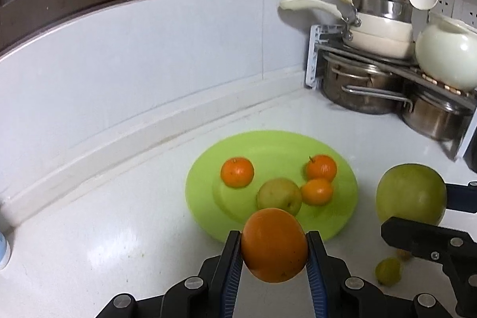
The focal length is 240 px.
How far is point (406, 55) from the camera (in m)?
0.415
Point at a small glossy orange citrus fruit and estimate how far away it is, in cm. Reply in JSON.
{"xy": [272, 238], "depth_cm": 10.1}
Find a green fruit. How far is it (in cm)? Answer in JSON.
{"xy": [411, 191], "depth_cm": 12.4}
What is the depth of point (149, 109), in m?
0.364
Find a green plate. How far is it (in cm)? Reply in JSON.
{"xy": [220, 207], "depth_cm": 28.3}
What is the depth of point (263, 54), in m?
0.472
